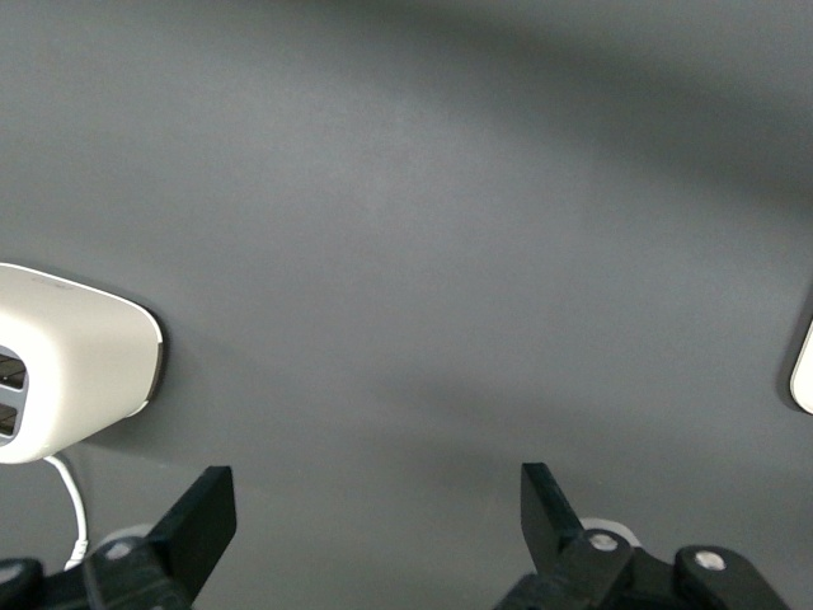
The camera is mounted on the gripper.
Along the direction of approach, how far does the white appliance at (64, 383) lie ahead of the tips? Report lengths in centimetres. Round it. 24
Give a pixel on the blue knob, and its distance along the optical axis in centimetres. no blue knob visible
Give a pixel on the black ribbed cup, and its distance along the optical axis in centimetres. no black ribbed cup visible
